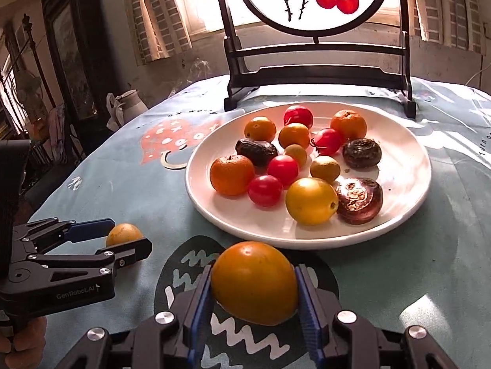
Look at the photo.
### In standard image coordinates, is the x value of the white plate @ (403, 172) greater than half the image width?
yes

### Would the horizontal pixel coordinate of the centre be larger than that of the white plate @ (403, 172)?
no

